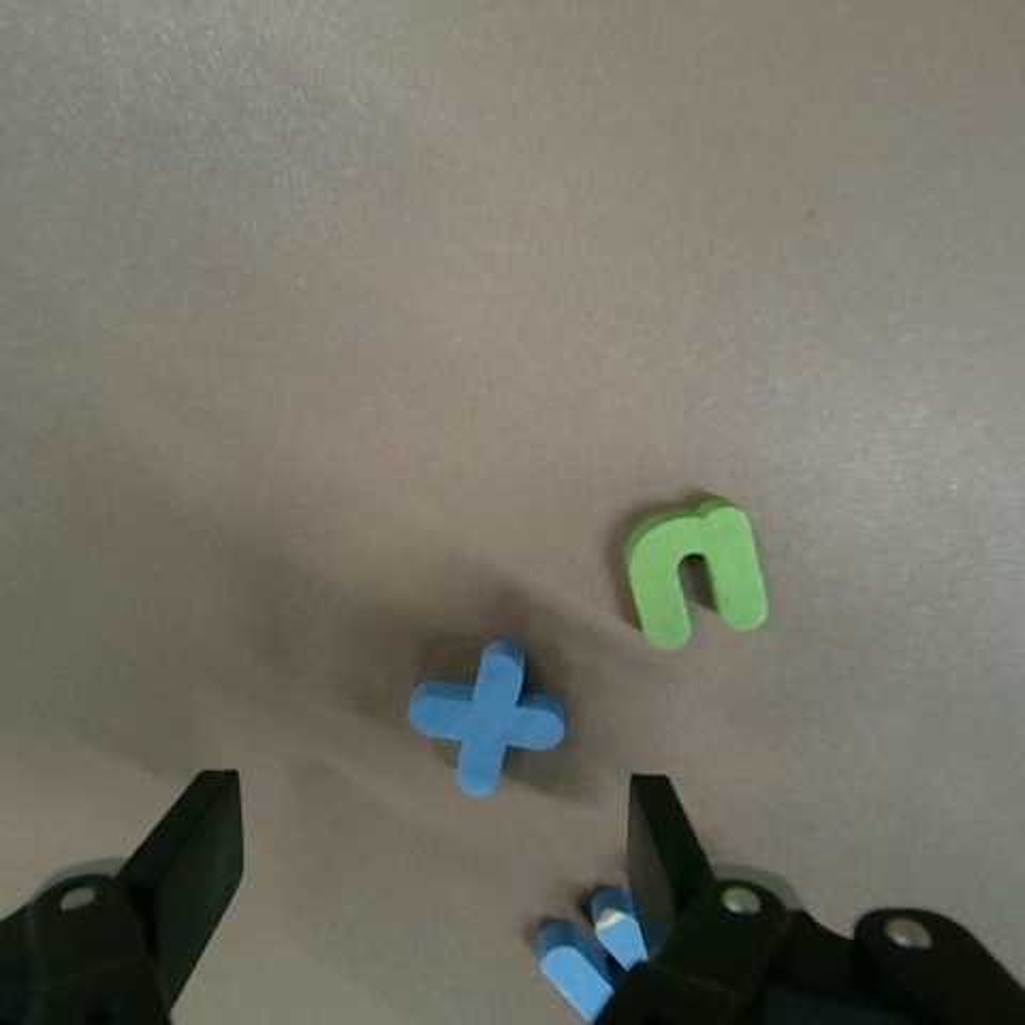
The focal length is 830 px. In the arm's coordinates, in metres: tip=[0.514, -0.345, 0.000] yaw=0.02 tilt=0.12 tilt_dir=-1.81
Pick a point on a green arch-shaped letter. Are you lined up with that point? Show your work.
Green arch-shaped letter: pixel (714, 532)
Going straight down, the gripper lands at: (436, 814)
Offset right in the image: about 0.052 m
Offset up in the image: about 0.061 m
Image right, in the arm's axes = (cos(yaw), sin(yaw)) = (cos(0.02), sin(0.02)) = (1.000, 0.020)
Image up, in the arm's axes = (-sin(yaw), cos(yaw)) = (-0.020, 1.000)
Move = offset right * image right + offset up * image up = 0.052 * (1.000, 0.020) + 0.061 * (-0.020, 1.000) = (0.051, 0.062) m
New position = tip + move = (0.514, -0.345) + (0.051, 0.062) = (0.565, -0.283) m
Distance to move = sqrt(0.051^2 + 0.062^2) = 0.080 m
Lined up (within 0.02 m)? 0.080 >= 0.02, so no
